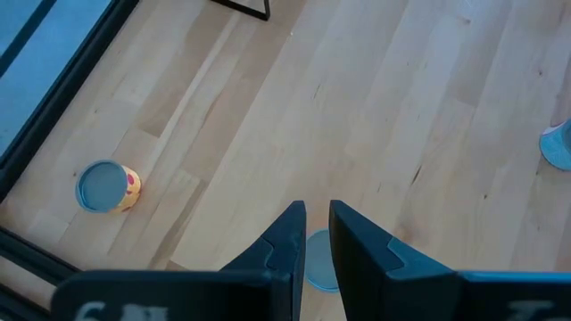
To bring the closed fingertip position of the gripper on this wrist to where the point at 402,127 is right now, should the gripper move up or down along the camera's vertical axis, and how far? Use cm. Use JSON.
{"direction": "up", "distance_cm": 6.8}

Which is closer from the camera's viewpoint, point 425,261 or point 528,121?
point 425,261

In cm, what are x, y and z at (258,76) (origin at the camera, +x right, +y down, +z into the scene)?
(-4.2, -12.4, 41.2)

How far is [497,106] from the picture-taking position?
1.276 ft

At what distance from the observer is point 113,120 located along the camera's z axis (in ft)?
1.323

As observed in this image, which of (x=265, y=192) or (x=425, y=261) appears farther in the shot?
(x=265, y=192)

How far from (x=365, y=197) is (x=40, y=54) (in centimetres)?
51.3

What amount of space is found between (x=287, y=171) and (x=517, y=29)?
39.4 cm

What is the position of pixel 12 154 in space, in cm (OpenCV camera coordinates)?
(-36.5, -1.2, 37.8)

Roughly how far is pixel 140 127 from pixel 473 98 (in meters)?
0.461

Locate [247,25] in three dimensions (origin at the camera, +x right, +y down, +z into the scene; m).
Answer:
(-0.060, -0.207, 0.431)

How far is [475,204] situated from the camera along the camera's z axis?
36.0 cm

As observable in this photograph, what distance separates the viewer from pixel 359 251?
0.231 feet

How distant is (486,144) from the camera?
0.377 meters

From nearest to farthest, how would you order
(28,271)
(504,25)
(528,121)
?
1. (28,271)
2. (528,121)
3. (504,25)

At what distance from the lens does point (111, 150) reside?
1.290 feet

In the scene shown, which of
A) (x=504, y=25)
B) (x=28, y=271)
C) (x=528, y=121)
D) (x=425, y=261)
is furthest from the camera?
(x=504, y=25)

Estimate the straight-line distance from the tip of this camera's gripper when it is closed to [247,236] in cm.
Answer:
26.8

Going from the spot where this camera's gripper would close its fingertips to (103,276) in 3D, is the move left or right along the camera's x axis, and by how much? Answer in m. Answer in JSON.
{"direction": "left", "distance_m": 0.033}

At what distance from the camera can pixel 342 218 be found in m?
0.087

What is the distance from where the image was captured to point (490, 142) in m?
0.378

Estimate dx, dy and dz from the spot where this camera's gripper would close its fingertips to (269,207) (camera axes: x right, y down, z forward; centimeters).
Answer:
(-3.3, 3.7, 25.9)

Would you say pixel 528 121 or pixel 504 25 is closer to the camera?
pixel 528 121

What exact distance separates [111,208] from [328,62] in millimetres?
341

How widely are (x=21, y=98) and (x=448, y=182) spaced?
1.957 feet

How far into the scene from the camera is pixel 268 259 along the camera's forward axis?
6.3 cm

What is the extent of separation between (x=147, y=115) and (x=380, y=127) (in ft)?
1.056
